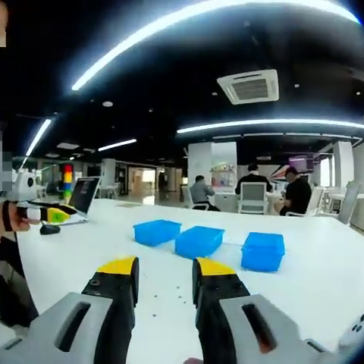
distance from camera to the mouse at pixel 49,229 (metres)? 0.47 m
What is the depth value of pixel 78,61 (metres)? 1.52 m
Pick the nearer of pixel 194,120 and the laptop at pixel 82,198. the laptop at pixel 82,198
Next: depth of pixel 133,181 minus depth of pixel 273,221. (Unit: metres) 3.80 m
Taking pixel 98,298 as the closer one, how much farther is pixel 296,131 (metres)? 3.90 m
I want to know how far pixel 290,118 is from the camera. (Unit: metres) 3.06 m
Taking depth into account, what's the distance between pixel 133,181 and the laptop at pixel 82,198 (metres)? 3.91 m
